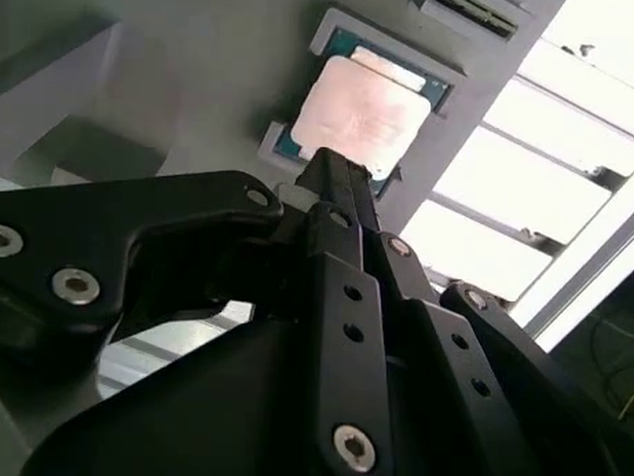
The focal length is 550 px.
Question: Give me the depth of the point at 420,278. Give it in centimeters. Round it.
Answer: about 12 cm

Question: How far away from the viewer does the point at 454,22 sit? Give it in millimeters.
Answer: about 175 mm

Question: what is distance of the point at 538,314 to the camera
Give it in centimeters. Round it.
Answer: about 28 cm

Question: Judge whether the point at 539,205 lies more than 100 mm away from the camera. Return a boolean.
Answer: true

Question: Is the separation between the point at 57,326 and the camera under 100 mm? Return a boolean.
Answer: true

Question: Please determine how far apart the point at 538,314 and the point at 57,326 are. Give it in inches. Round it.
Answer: about 10 in

